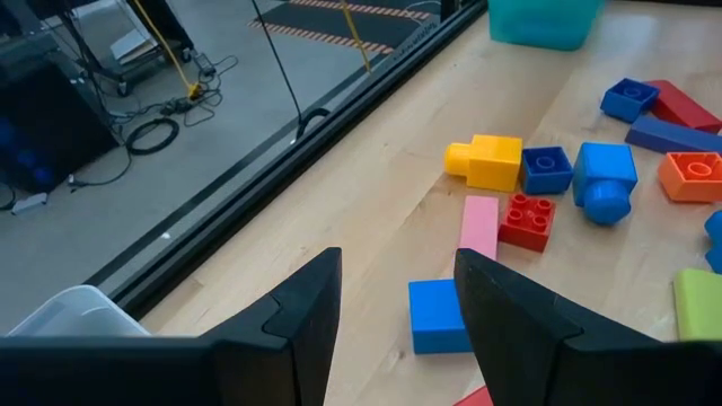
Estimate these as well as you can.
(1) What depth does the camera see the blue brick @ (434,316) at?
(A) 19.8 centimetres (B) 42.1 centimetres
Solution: A
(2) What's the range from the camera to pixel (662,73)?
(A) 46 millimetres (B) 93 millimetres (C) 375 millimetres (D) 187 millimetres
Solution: C
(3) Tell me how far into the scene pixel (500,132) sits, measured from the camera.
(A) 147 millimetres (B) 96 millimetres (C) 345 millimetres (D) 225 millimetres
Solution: C
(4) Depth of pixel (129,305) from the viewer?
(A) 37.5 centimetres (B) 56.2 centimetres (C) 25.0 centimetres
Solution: C
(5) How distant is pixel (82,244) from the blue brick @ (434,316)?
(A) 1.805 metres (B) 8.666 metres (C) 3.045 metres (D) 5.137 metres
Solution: A
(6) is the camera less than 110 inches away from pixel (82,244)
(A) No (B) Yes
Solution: B
